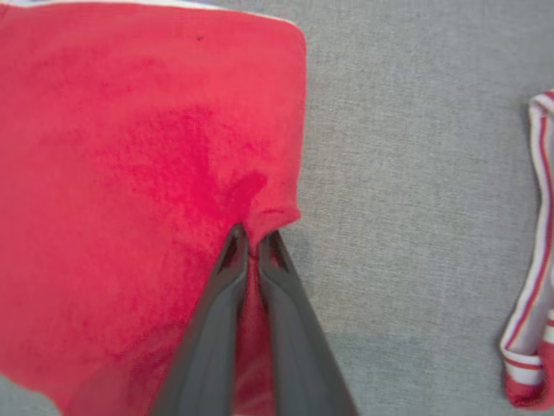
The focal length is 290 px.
- 3D distance between the surface at x=517, y=178 and the surface at x=541, y=267 (centimetres): 5
- the surface at x=457, y=299 z-depth (centimetres): 17
- camera-to-surface at x=541, y=267 distance (centimetres): 17
- dist the surface at x=321, y=307 to the surface at x=457, y=299 (centimetres): 7
